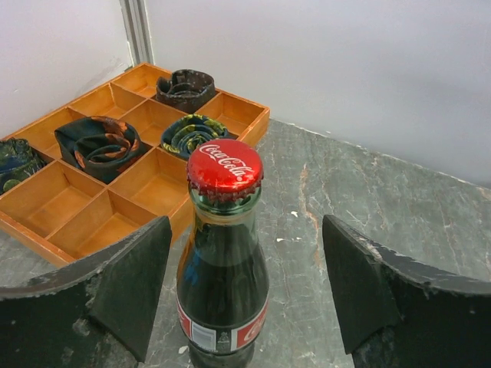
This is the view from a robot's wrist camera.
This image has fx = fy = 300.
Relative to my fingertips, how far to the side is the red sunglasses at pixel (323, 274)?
not in this picture

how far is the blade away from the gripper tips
not in this picture

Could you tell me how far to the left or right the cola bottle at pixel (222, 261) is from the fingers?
0.010 m left

